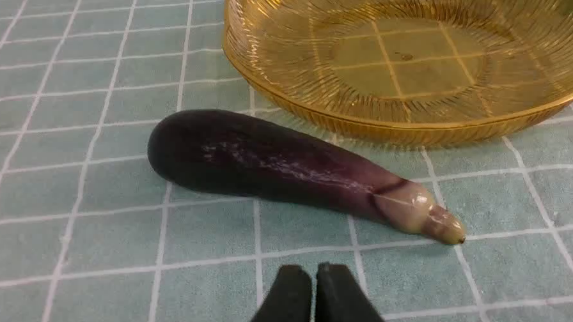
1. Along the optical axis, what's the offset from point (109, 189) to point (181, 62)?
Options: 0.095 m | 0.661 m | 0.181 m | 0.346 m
0.095 m
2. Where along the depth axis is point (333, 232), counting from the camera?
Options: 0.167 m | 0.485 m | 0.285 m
0.285 m
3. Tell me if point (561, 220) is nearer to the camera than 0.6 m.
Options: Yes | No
Yes
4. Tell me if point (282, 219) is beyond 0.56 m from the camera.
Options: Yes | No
No
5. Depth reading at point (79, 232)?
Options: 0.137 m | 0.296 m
0.296 m
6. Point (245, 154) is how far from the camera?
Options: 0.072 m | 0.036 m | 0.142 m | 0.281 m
0.281 m
